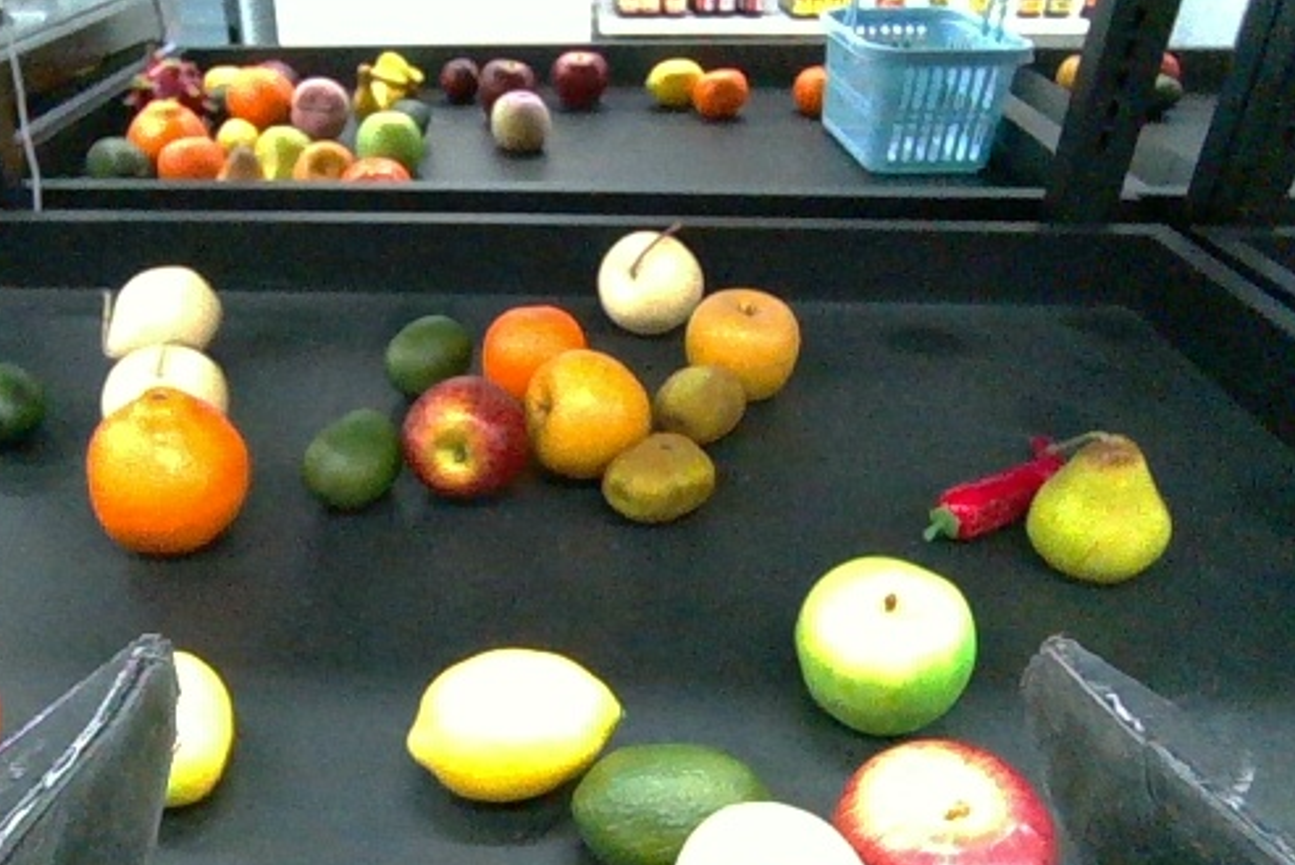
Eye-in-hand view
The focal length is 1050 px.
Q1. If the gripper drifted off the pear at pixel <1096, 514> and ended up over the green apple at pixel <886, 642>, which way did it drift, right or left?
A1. left

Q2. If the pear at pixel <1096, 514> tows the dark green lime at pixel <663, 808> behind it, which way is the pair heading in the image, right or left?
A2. right

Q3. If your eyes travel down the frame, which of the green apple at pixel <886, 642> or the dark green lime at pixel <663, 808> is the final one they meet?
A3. the dark green lime

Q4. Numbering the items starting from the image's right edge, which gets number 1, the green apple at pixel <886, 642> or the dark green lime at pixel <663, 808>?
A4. the green apple

